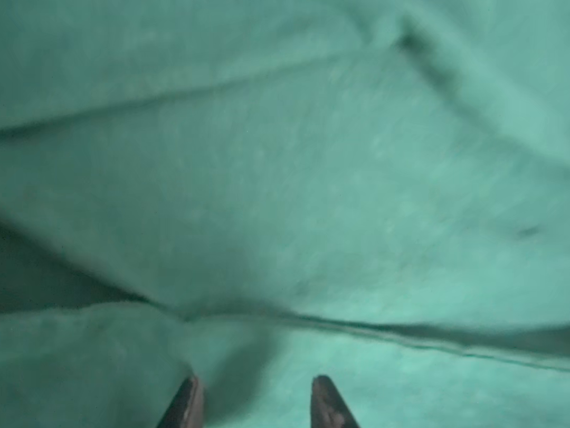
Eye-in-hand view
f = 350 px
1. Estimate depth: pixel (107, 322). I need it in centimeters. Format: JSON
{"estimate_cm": 10.1}
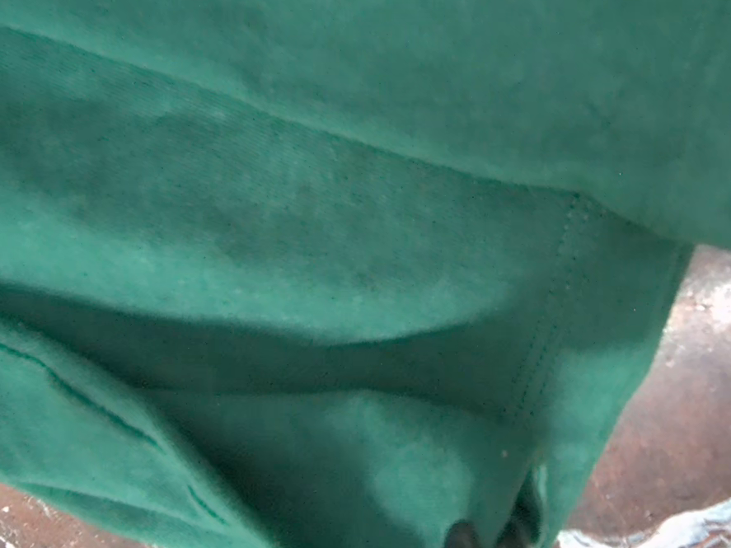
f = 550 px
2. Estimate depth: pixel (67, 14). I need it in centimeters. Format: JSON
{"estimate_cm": 11.7}
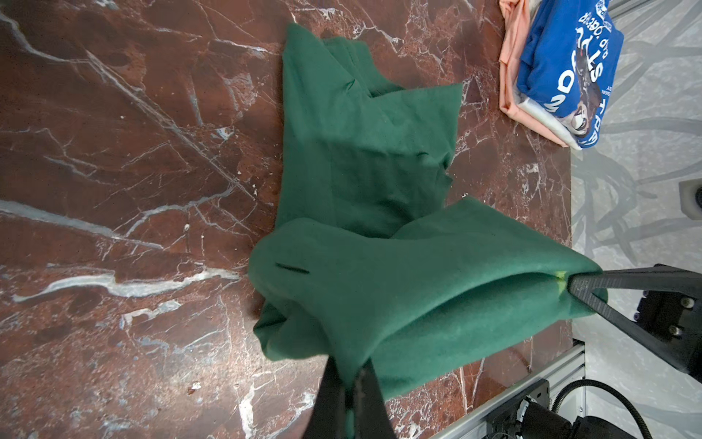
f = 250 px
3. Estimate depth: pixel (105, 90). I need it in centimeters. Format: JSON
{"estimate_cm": 17.3}
